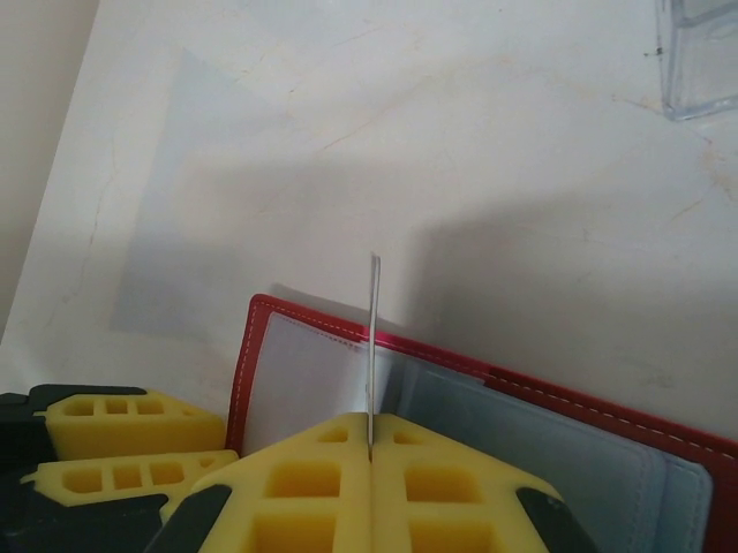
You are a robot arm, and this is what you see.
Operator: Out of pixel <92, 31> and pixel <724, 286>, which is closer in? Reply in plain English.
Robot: Looking at pixel <92, 31> and pixel <724, 286>, the camera sits closer to pixel <724, 286>.
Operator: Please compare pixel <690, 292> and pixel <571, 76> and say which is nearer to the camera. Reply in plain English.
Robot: For pixel <690, 292> versus pixel <571, 76>, closer to the camera is pixel <690, 292>.
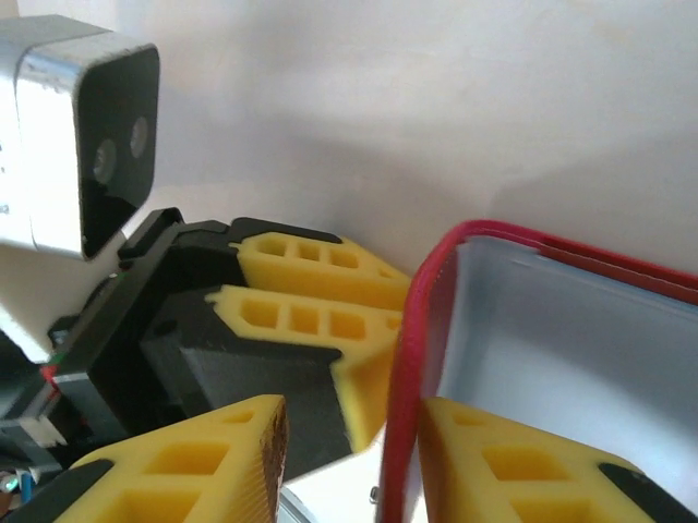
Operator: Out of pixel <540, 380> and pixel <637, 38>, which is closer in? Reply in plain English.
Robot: Looking at pixel <540, 380> and pixel <637, 38>, the camera sits closer to pixel <637, 38>.
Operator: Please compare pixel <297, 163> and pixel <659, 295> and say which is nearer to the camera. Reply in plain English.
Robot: For pixel <297, 163> versus pixel <659, 295>, closer to the camera is pixel <659, 295>.
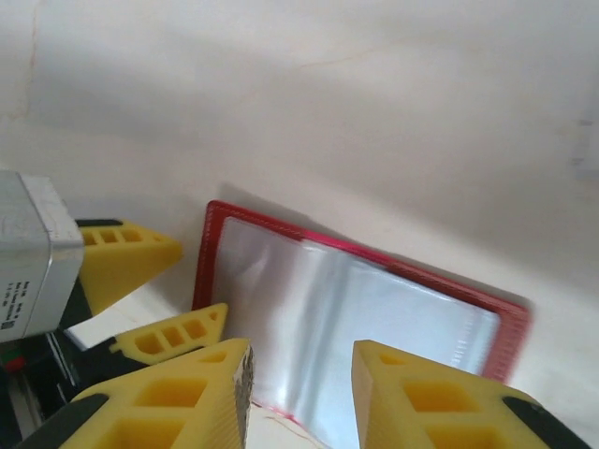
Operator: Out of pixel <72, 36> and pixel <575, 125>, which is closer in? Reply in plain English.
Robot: Looking at pixel <72, 36> and pixel <575, 125>, the camera sits closer to pixel <575, 125>.
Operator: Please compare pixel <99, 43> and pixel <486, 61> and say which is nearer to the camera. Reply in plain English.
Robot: For pixel <99, 43> versus pixel <486, 61>, closer to the camera is pixel <486, 61>.
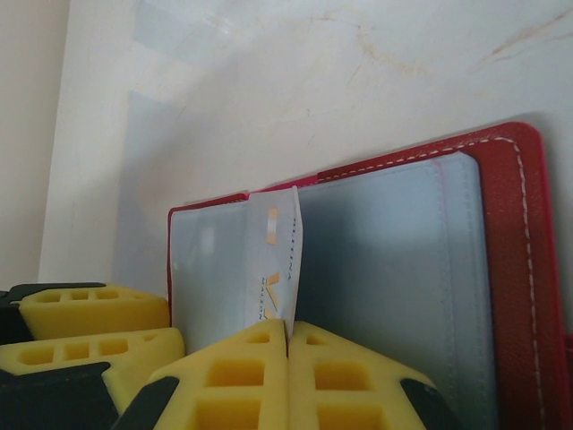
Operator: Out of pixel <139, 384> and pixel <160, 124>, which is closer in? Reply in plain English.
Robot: Looking at pixel <139, 384> and pixel <160, 124>, the camera sits closer to pixel <139, 384>.
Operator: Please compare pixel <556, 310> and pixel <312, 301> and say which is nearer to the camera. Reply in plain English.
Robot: For pixel <556, 310> versus pixel <312, 301>, closer to the camera is pixel <556, 310>.
